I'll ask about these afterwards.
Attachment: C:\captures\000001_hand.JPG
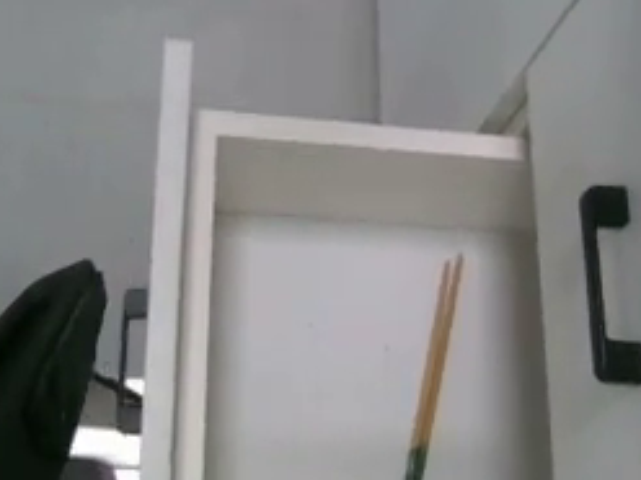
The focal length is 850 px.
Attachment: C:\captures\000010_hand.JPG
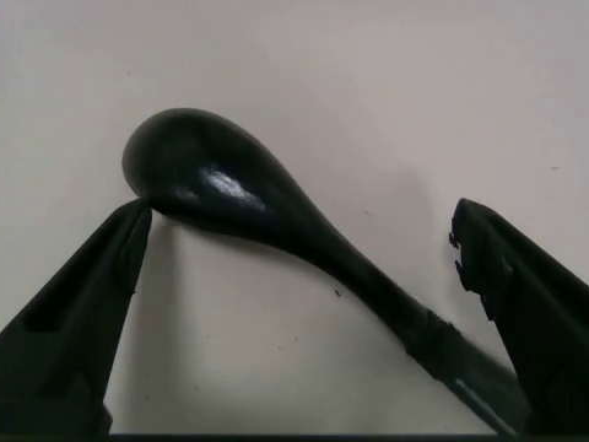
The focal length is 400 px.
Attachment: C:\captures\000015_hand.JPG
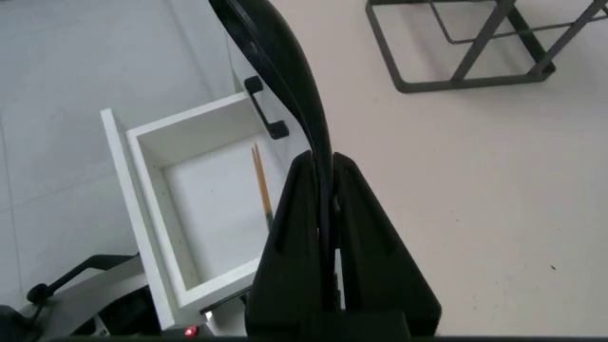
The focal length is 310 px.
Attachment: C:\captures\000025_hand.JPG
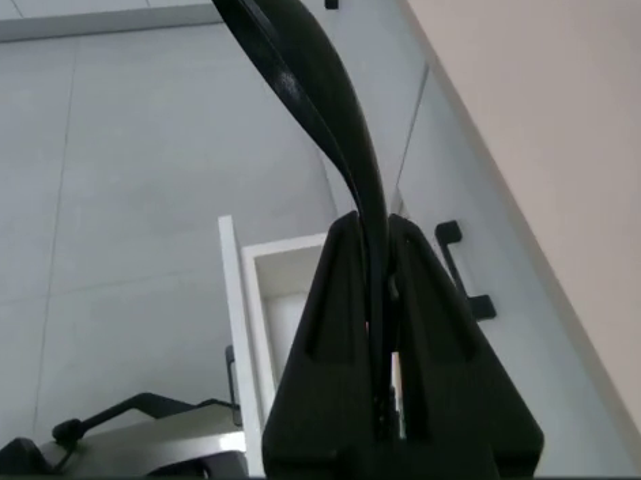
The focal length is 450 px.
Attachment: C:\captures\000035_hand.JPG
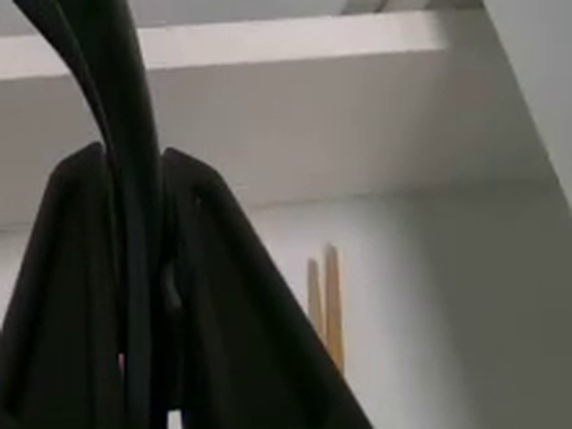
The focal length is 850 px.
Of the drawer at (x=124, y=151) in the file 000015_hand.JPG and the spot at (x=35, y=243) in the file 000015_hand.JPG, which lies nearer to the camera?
the drawer at (x=124, y=151) in the file 000015_hand.JPG
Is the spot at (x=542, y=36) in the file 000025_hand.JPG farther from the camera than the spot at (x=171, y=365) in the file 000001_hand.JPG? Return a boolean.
false
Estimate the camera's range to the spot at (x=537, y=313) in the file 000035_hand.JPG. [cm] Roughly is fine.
44 cm
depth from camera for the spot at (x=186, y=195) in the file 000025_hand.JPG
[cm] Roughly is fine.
125 cm
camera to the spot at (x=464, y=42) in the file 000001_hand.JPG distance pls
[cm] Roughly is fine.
77 cm
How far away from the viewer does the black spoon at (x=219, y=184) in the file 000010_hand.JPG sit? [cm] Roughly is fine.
11 cm
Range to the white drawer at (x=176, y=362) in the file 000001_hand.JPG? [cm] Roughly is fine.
51 cm
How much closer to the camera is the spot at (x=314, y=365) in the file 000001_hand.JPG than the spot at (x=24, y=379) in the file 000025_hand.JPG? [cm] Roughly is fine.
36 cm
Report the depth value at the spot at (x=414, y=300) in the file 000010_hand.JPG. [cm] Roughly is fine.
13 cm
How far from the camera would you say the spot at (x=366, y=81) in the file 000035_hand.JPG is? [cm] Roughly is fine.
35 cm
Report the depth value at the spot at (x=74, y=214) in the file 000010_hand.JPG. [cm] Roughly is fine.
13 cm
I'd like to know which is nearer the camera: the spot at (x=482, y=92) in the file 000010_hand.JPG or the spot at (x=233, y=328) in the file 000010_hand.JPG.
the spot at (x=233, y=328) in the file 000010_hand.JPG
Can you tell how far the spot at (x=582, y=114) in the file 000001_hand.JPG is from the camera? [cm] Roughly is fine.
51 cm
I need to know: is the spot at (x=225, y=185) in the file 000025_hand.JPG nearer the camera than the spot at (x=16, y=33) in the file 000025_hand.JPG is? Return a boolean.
true
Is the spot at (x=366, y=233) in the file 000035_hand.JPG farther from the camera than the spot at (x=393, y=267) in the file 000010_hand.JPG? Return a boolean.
true
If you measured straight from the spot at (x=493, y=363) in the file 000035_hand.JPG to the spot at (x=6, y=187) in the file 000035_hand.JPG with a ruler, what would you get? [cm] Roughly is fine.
24 cm
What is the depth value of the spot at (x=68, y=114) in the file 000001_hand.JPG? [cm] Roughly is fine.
111 cm
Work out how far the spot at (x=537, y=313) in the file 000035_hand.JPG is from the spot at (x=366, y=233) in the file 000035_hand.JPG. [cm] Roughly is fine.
9 cm
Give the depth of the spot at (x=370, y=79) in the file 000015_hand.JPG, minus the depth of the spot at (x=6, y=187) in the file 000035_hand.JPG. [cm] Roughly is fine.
-9 cm
